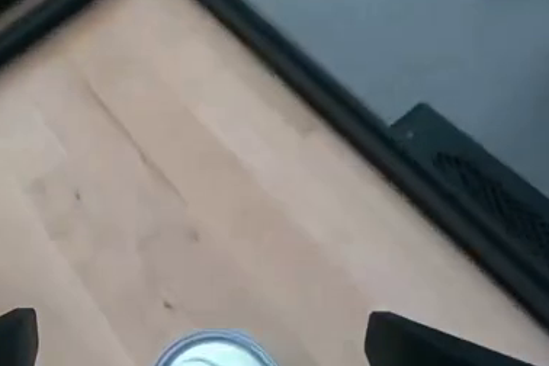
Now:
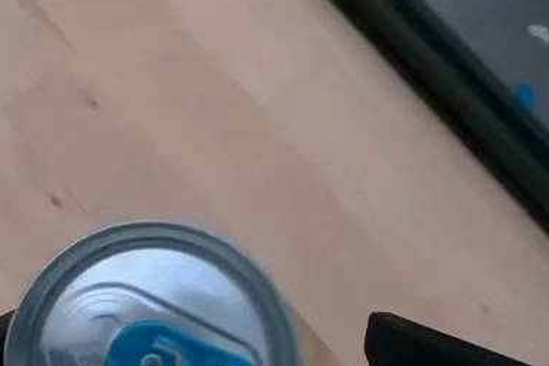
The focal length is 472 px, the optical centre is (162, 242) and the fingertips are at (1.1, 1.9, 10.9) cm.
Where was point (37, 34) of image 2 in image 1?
[159, 192]
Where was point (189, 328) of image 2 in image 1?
out of view
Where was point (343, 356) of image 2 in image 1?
out of view
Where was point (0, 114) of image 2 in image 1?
[132, 246]
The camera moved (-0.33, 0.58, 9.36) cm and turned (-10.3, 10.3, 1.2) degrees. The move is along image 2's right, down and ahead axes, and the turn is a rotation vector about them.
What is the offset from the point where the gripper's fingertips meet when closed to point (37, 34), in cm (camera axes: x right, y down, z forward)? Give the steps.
Same point in image 1: (159, 192)
Lens distortion: small
Without the rotation = (159, 192) rotated by (10.3, -10.3, -1.2) degrees = (69, 103)
Disparity in y = 103 - 34 = 69 px
Pixels from centre = 103 - 242 = -139 px
Depth = (focal length × move down - pixels from centre × move ahead) / disparity = (472 × 0.58 - (-139) × 9.36) / 69 = (273.76 - (-1301.04)) / 69 = 1574.8 / 69 = 22.8 cm
Right of the camera ≈ -6.1 cm
Down from the camera ≈ -10.2 cm
Offset = (right, down, depth) - fingertips = (-6.1, -10.2, 22.8) - (1.1, 1.9, 10.9) = (-7.2, -12.1, 11.9) cm
Between the fingers? no
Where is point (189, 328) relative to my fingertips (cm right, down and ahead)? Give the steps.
Same point in image 1: out of view, so can't triangulate
Estimated depth ≈ 7.7 cm
Right of the camera = (x - centre x) × depth / focal length = (189 - 162) × 7.7 / 472 = 0.4 cm
Down from the camera = (y - centre y) × depth / focal length = (328 - 242) × 7.7 / 472 = 1.4 cm
Offset = (right, down, depth) - fingertips = (0.4, 1.4, 7.7) - (1.1, 1.9, 10.9) = (-0.7, -0.5, -3.2) cm
Between the fingers? maybe
